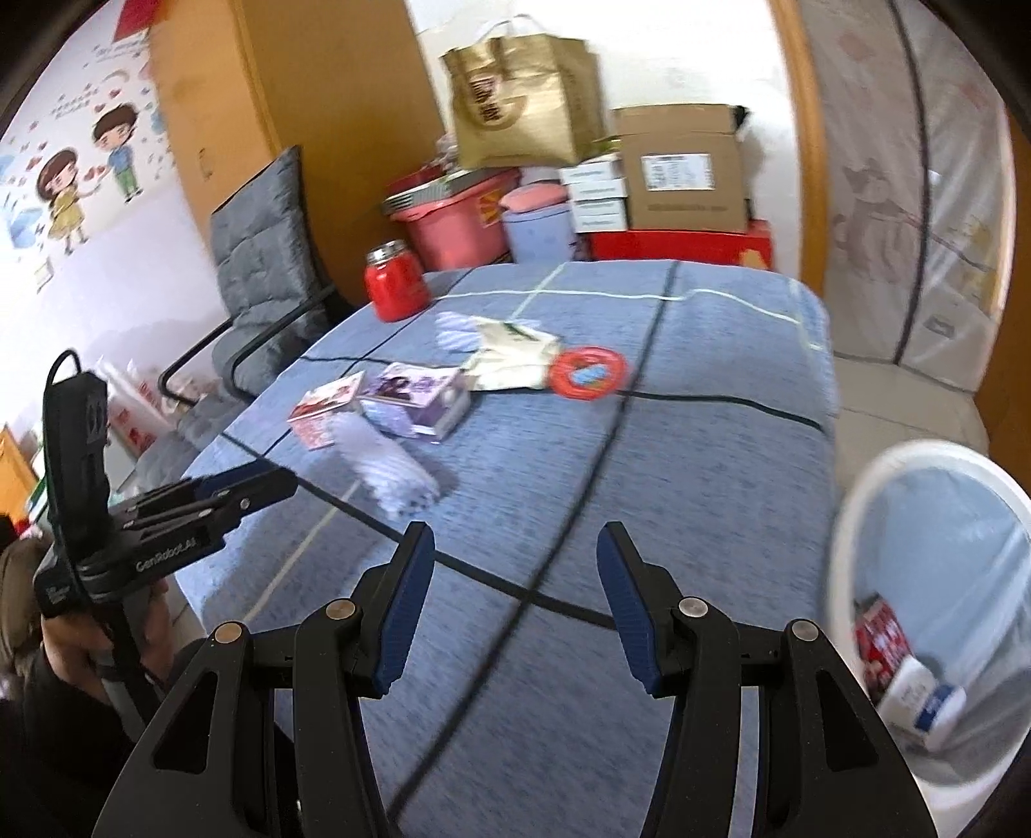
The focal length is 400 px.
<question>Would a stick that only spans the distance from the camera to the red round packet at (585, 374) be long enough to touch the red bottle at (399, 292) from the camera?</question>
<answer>no</answer>
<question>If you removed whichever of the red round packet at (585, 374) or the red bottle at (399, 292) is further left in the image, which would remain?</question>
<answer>the red round packet</answer>
